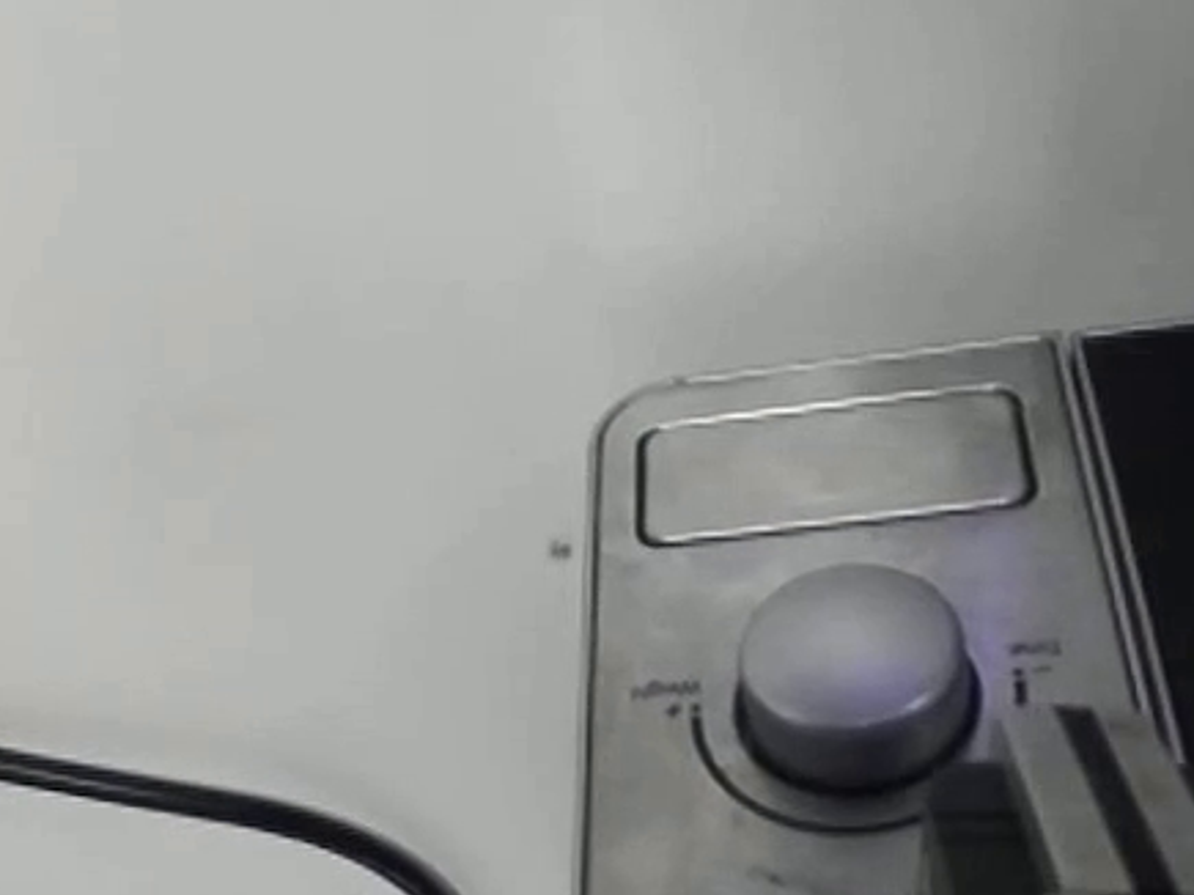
Depth reading at the knob @ (857, 671)?
A. 5.2 centimeters
B. 14.6 centimeters
C. 8.7 centimeters
D. 24.5 centimeters
Answer: D
How far should the jaws open to grab the knob @ (857, 671)?
A. 3.2 centimeters
B. 1.6 centimeters
Answer: A
